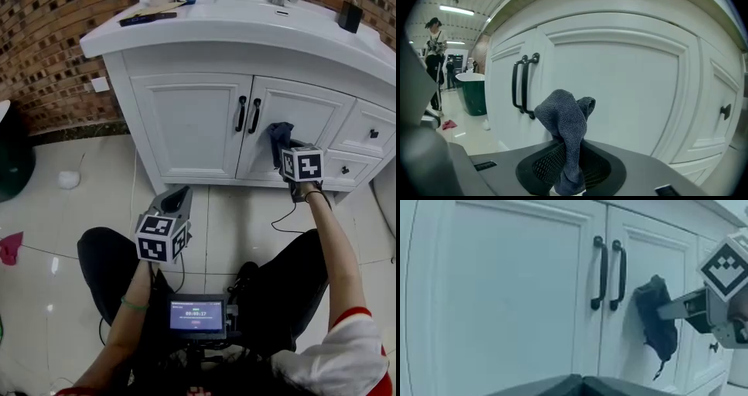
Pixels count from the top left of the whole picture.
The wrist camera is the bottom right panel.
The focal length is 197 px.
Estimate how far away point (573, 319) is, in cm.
32.2
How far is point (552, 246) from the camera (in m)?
0.306
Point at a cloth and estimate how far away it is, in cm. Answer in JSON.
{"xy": [653, 315], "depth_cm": 34.4}
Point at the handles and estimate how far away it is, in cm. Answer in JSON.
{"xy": [603, 272], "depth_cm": 33.8}
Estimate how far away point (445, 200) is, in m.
0.229
